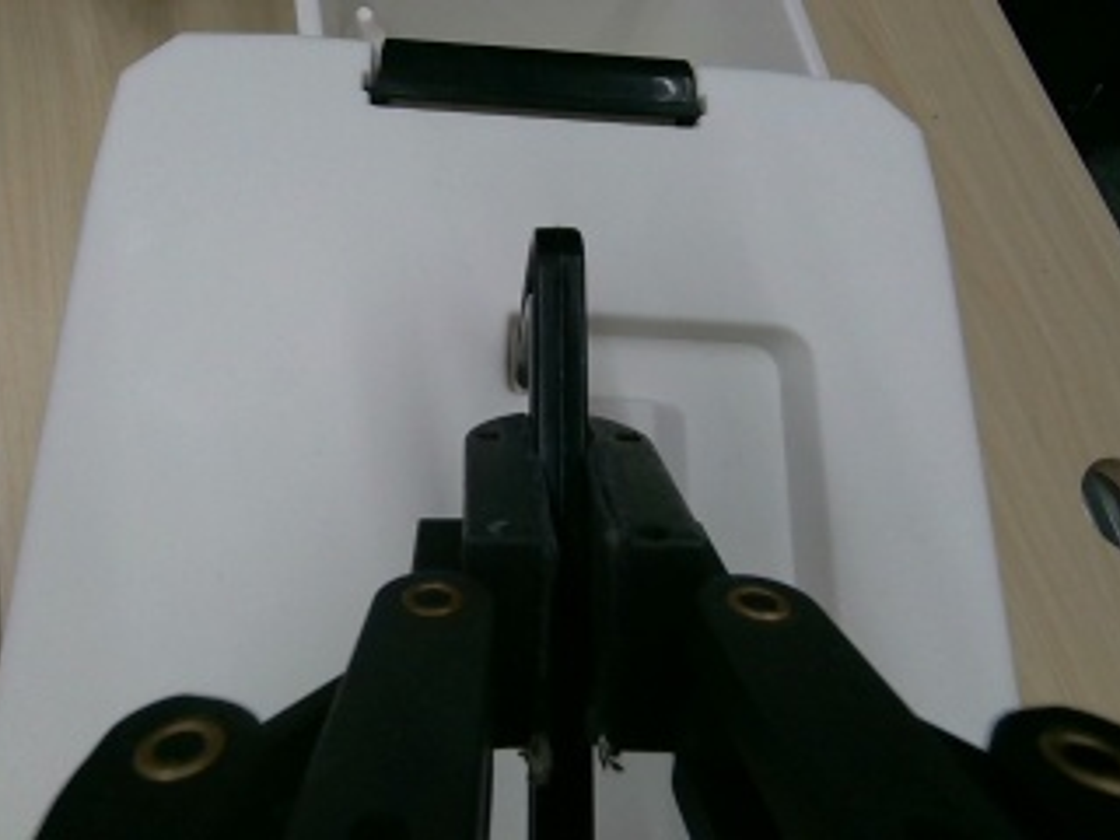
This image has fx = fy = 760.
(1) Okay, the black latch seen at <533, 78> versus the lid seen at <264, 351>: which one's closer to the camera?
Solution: Comparing the black latch seen at <533, 78> and the lid seen at <264, 351>, the smaller distance from the camera belongs to the lid.
